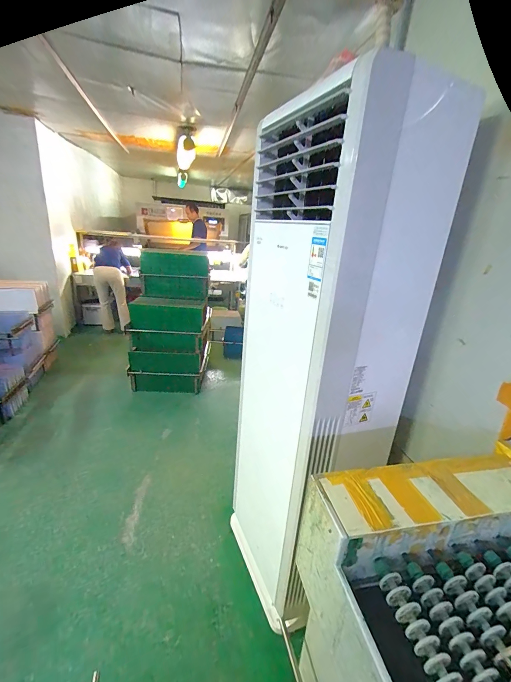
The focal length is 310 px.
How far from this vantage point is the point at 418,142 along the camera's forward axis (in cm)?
72.9

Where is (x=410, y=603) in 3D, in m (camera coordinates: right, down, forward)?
(0.251, 0.425, 0.501)

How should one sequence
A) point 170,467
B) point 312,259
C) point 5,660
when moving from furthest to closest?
point 170,467 > point 5,660 > point 312,259

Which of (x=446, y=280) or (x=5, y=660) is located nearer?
(x=446, y=280)

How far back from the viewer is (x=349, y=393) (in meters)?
0.928

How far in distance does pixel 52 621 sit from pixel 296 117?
2.078 meters

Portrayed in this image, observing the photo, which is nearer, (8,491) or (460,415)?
(460,415)

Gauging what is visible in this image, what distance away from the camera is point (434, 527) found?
570mm

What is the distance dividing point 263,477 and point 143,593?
0.741m

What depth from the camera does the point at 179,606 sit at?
53.89 inches

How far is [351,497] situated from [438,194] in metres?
0.771

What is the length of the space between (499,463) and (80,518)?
1990 mm

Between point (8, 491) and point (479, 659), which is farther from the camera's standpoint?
point (8, 491)

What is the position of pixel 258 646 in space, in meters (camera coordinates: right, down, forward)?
(0.013, 1.219, 1.238)

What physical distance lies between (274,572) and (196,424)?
1348mm

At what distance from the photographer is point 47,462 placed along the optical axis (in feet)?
7.073

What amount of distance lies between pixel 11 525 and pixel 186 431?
3.879 ft

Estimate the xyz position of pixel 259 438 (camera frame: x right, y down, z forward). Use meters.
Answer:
(0.021, 0.548, 1.739)

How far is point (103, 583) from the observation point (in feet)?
4.714

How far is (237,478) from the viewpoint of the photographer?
5.774 feet

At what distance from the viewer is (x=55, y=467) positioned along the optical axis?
83.06 inches

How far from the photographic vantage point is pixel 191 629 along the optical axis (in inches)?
51.16

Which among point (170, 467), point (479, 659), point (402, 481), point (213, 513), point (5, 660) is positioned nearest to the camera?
point (479, 659)
